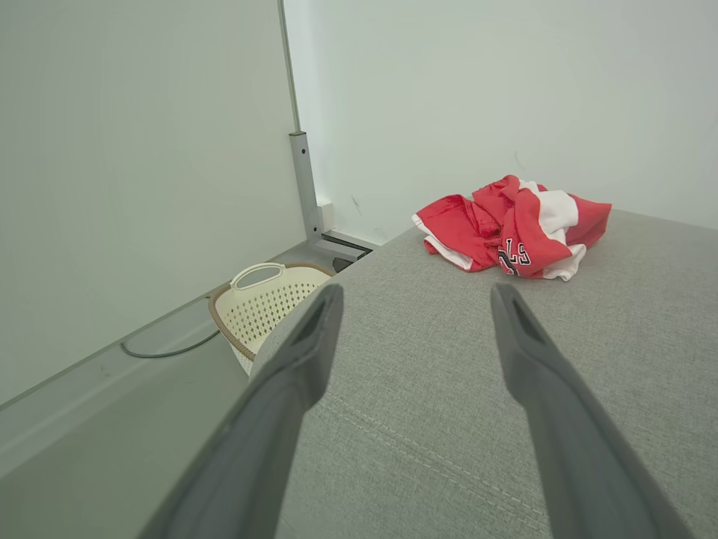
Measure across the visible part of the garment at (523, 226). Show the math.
Real size ≈ 21.2 cm
Edge pixels: (414, 215), (601, 235)
Size in pixels = √((601 − 414)² + (235 − 215)²) = 188 px
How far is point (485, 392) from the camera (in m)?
0.259
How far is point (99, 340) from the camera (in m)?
0.671
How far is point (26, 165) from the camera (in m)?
0.522
